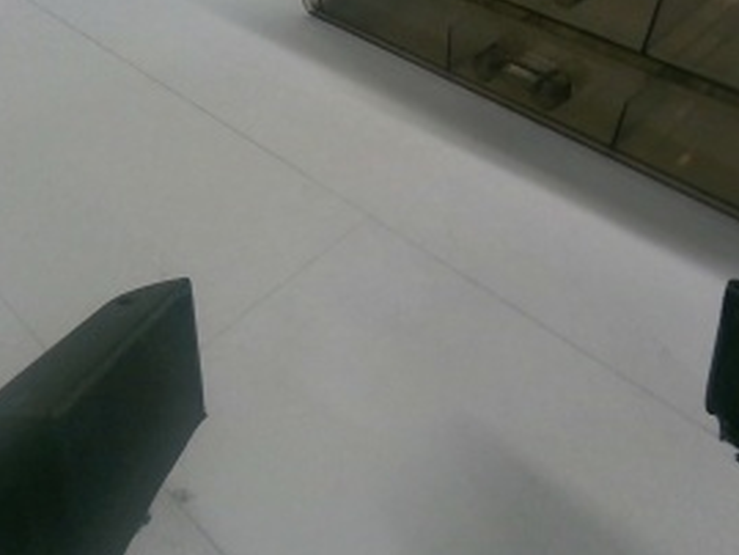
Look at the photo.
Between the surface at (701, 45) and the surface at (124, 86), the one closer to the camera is the surface at (701, 45).
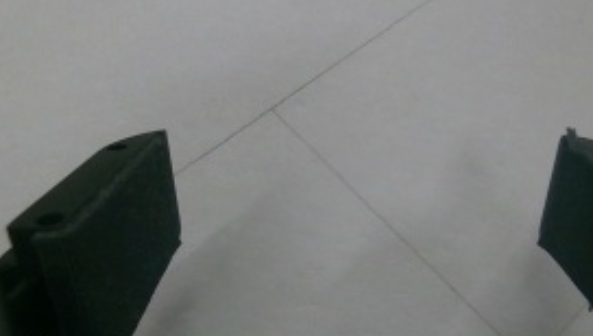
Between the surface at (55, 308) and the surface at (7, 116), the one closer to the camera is the surface at (55, 308).
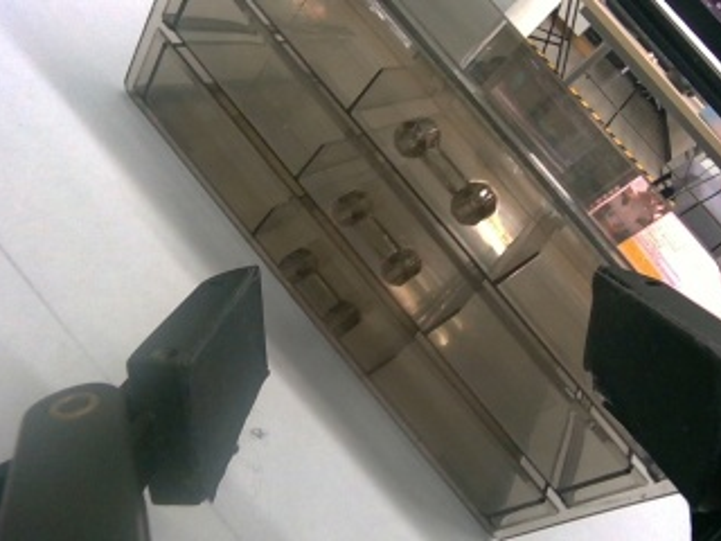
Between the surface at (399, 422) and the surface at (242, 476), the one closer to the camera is the surface at (242, 476).
